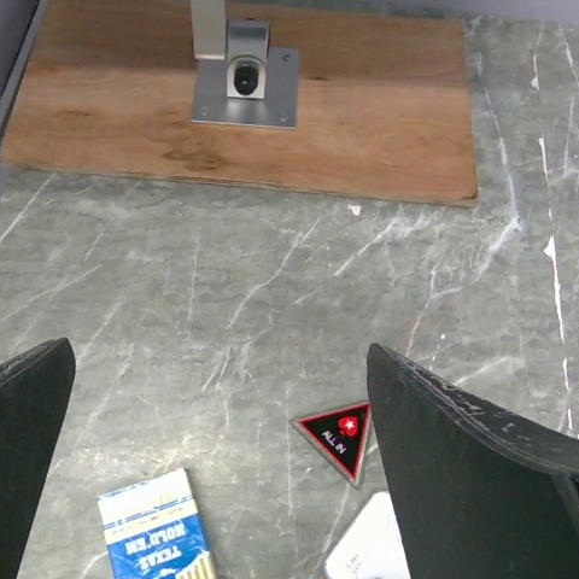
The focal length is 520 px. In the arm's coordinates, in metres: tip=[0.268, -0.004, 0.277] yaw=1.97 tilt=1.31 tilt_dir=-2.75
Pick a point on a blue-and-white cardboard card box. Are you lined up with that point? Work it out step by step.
Blue-and-white cardboard card box: pixel (156, 542)
Going straight down, the gripper lands at: (218, 459)
Offset right in the picture ≈ -0.040 m
Offset up in the picture ≈ -0.057 m
Picture right, in the arm's axes = (cos(yaw), sin(yaw)) = (cos(1.97), sin(1.97)) = (-0.389, 0.921)
Picture up, in the arm's axes = (-sin(yaw), cos(yaw)) = (-0.921, -0.389)
Move = offset right × picture right + offset up × picture up = -0.040 × (-0.389, 0.921) + (-0.057) × (-0.921, -0.389) = (0.068, -0.015) m
Goal = tip + move = (0.268, -0.004) + (0.068, -0.015) = (0.336, -0.019) m
Distance to move = √(0.068² + (-0.015)²) = 0.070 m
Lined up (within 0.02 m)? 0.070 ≥ 0.02, so no
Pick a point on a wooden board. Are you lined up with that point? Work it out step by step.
Wooden board: pixel (380, 145)
Going straight down, the gripper lands at: (218, 459)
Offset right in the picture ≈ 0.146 m
Offset up in the picture ≈ 0.281 m
Picture right, in the arm's axes = (cos(yaw), sin(yaw)) = (cos(1.97), sin(1.97)) = (-0.389, 0.921)
Picture up, in the arm's axes = (-sin(yaw), cos(yaw)) = (-0.921, -0.389)
Move = offset right × picture right + offset up × picture up = 0.146 × (-0.389, 0.921) + 0.281 × (-0.921, -0.389) = (-0.316, 0.025) m
Goal = tip + move = (0.268, -0.004) + (-0.316, 0.025) = (-0.048, 0.021) m
Distance to move = √((-0.316)² + 0.025²) = 0.317 m
Lined up (within 0.02 m)? 0.317 ≥ 0.02, so no
